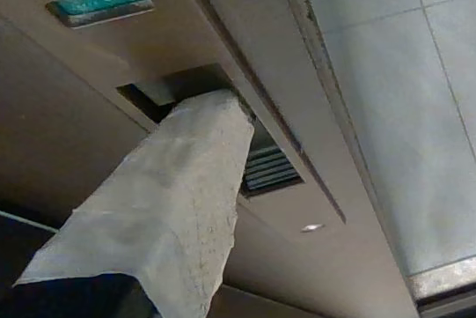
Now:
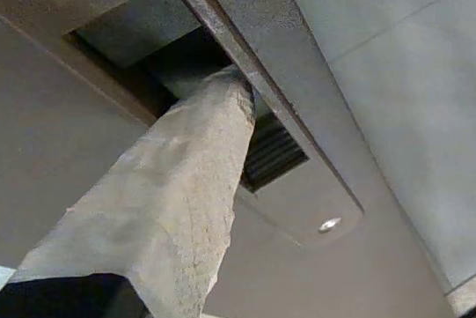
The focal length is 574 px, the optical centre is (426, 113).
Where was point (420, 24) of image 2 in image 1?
out of view
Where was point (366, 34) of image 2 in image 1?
out of view
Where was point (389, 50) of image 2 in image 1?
out of view
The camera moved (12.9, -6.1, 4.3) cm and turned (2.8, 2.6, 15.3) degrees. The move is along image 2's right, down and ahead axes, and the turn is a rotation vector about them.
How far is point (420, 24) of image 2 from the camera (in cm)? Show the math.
In image 1: out of view, so can't triangulate
Estimated depth ≈ 132.7 cm
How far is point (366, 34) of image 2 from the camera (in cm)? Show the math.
In image 1: out of view, so can't triangulate
Estimated depth ≈ 132.7 cm
